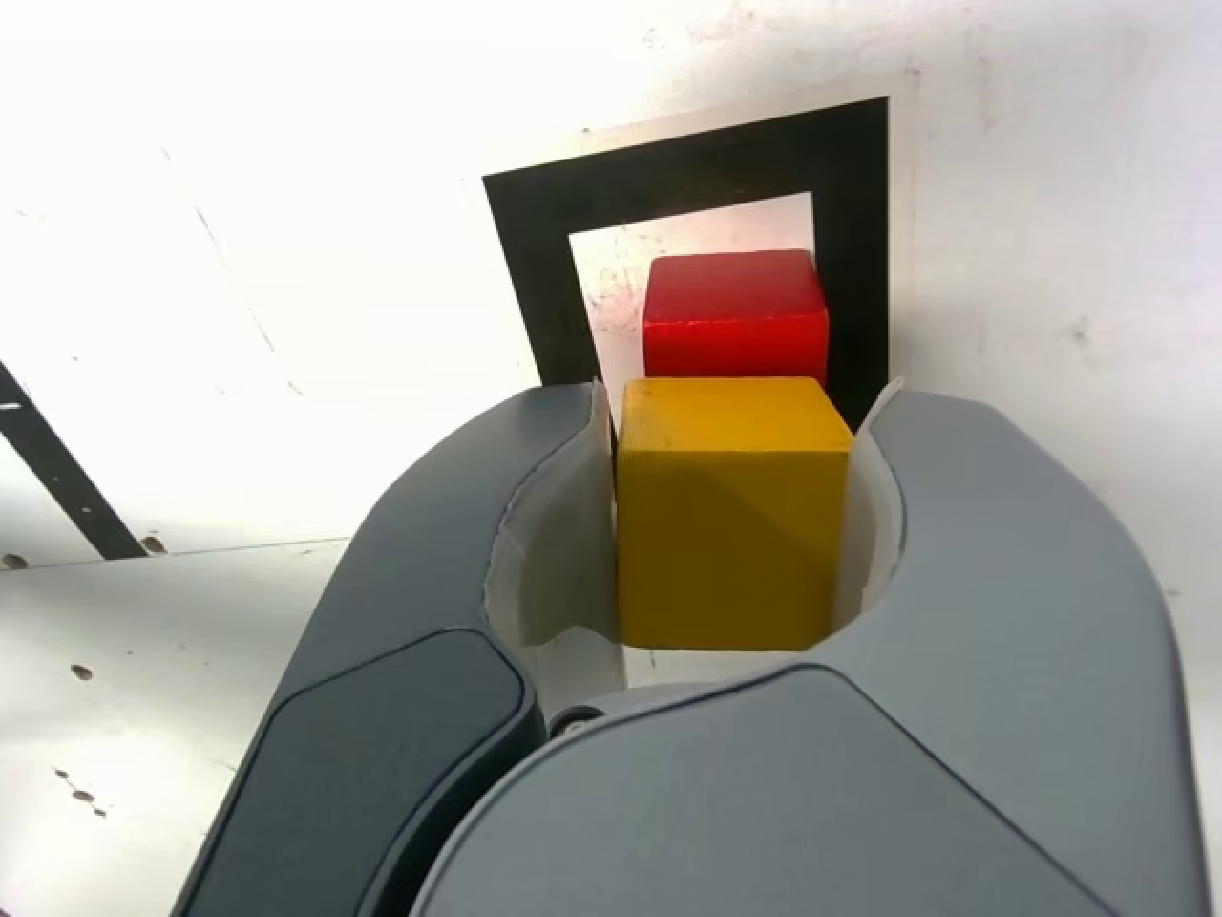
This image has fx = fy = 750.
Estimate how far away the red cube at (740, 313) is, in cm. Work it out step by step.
Actual size ≈ 4.0 cm
Edge pixels: (643, 309), (828, 317)
Size in pixels = √((828 - 643)² + (317 - 309)²) = 185 px
Distance = focal length · actual size / size in pixels = 750 · 4.0 / 185 = 16.2 cm
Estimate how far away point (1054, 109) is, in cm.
16.4
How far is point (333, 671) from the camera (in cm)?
7.3
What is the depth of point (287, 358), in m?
0.222
